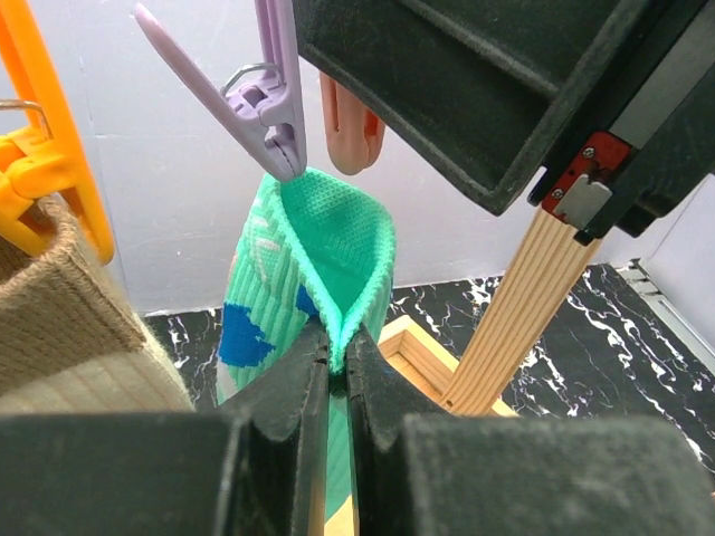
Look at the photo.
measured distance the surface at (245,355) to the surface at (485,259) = 58.3 centimeters.
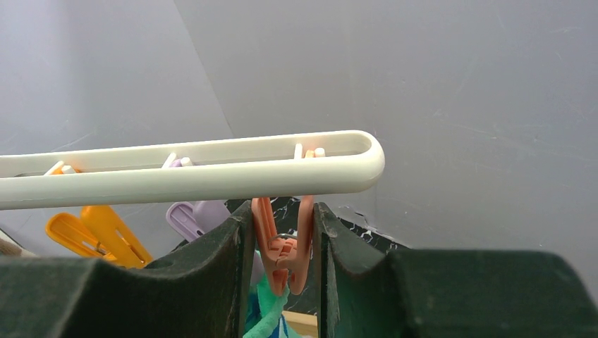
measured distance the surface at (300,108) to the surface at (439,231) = 32.7 centimeters.
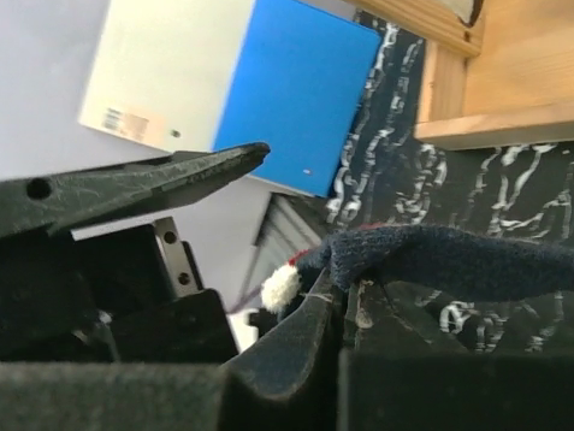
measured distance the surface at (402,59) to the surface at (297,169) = 19.6 centimeters.
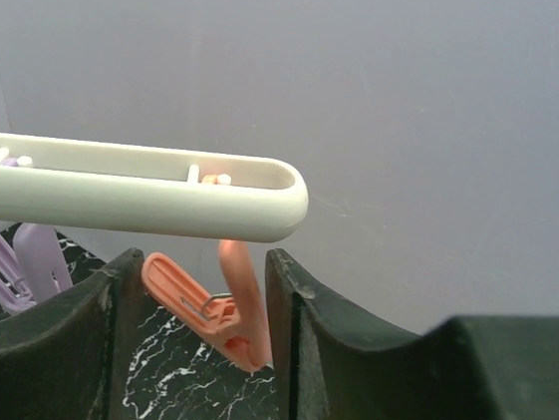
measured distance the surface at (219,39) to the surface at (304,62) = 9.4 centimeters.
